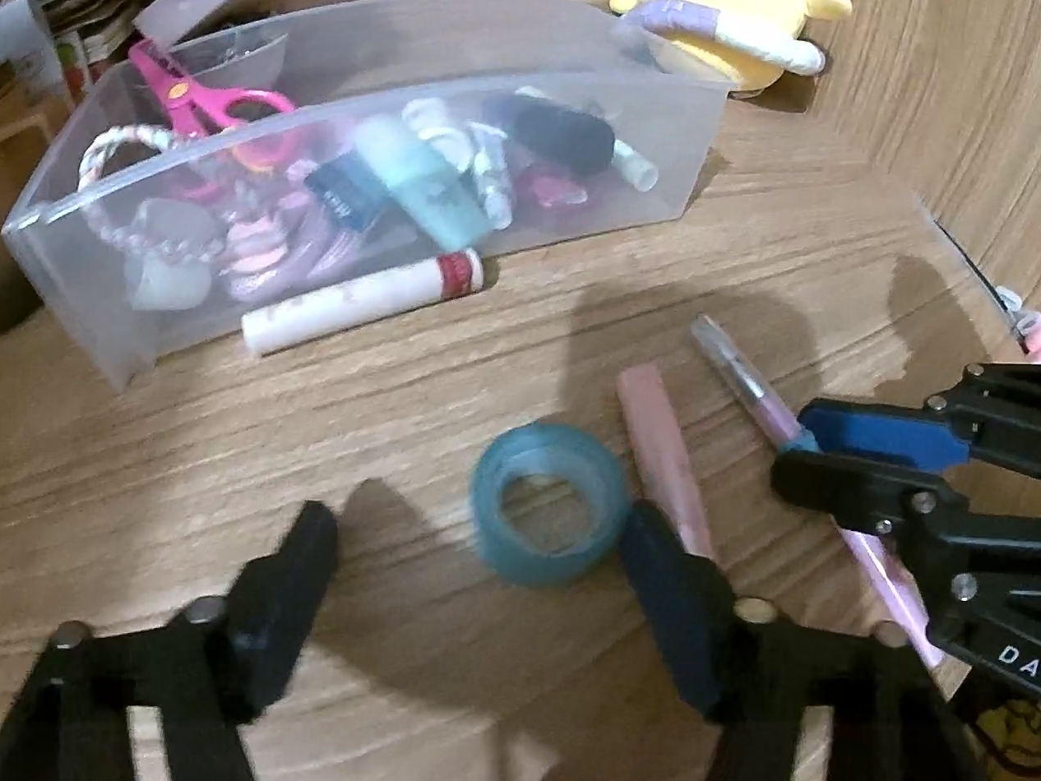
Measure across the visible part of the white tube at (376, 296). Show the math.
Actual size: about 8.5 cm
Opposite edges: (242, 337), (483, 265)
Size in pixels = sqrt((483 - 242)^2 + (337 - 265)^2) = 252 px
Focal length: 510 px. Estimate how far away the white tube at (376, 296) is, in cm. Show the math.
Distance = focal length * actual size / size in pixels = 510 * 8.5 / 252 = 17.2 cm
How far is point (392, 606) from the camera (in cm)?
11.5
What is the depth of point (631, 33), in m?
0.194
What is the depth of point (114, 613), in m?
0.105
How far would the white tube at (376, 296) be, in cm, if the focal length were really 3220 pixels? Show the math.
Distance = focal length * actual size / size in pixels = 3220 * 8.5 / 252 = 108.6 cm
